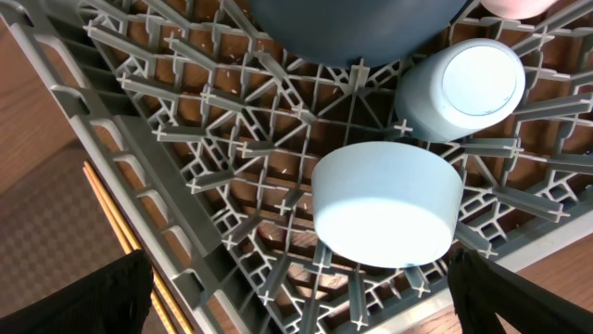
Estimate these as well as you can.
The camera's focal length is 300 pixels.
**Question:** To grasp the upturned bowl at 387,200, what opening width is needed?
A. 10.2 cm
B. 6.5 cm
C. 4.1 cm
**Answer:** A.

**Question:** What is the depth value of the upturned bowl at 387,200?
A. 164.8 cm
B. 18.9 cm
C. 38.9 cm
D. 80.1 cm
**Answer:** B.

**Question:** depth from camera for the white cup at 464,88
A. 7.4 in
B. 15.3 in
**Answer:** A.

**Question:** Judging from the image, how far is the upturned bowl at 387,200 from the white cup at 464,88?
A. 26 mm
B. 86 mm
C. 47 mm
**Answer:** B.

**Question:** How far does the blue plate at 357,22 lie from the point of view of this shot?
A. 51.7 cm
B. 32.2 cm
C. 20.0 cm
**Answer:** C.

